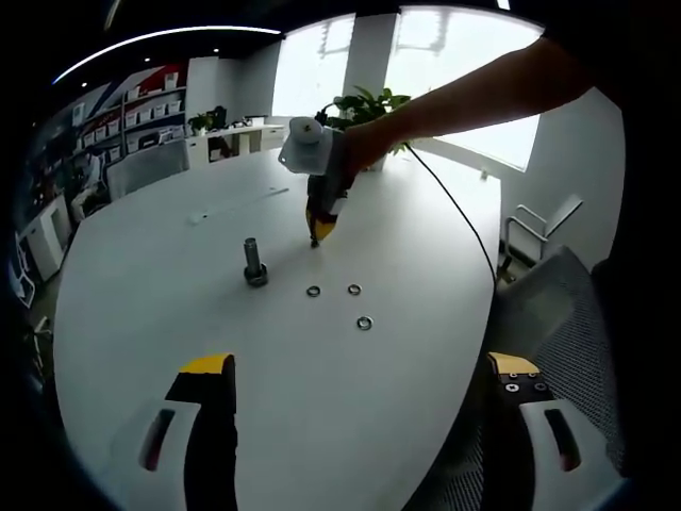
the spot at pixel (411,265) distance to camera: 38cm
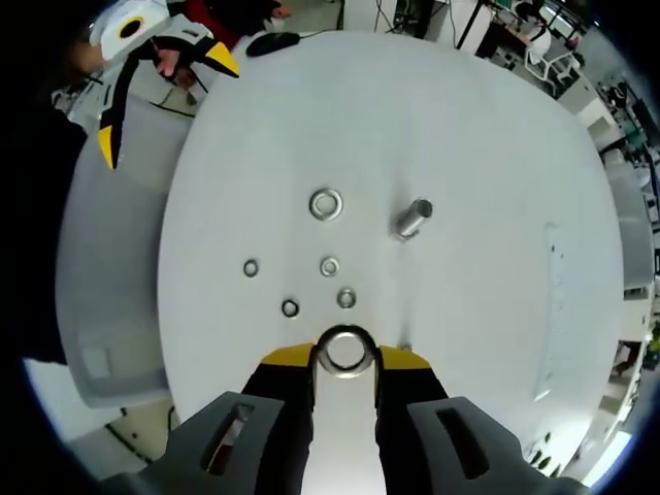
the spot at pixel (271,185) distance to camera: 23cm
